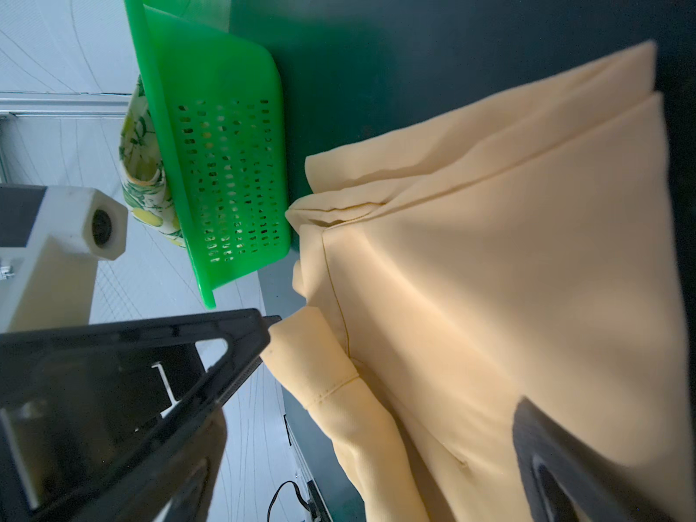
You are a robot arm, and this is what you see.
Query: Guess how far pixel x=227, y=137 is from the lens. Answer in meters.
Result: approximately 0.243 m
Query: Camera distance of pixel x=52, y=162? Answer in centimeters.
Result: approximately 61.9 cm
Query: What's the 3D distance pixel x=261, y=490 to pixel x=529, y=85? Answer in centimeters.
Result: approximately 99.1 cm
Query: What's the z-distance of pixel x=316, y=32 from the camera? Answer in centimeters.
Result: approximately 18.7 cm
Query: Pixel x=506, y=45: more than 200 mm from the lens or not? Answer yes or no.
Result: no
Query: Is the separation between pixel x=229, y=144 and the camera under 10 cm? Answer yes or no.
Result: no
